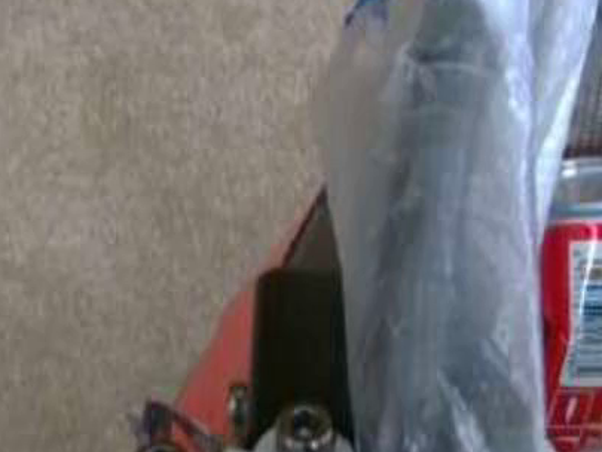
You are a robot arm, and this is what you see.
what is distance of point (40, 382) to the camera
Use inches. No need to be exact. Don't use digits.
Sixteen inches.
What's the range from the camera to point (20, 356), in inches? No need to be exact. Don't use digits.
Sixteen inches.
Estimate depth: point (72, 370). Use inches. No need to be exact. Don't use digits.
Sixteen inches.
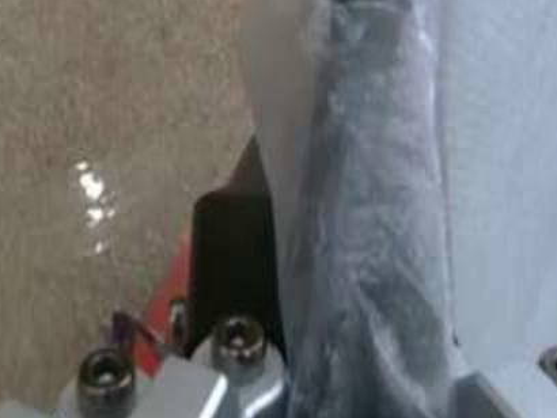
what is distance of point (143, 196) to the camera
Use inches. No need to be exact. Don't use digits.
Fifteen inches.
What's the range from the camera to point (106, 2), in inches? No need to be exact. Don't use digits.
Sixteen inches.
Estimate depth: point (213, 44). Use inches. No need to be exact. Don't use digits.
Sixteen inches.
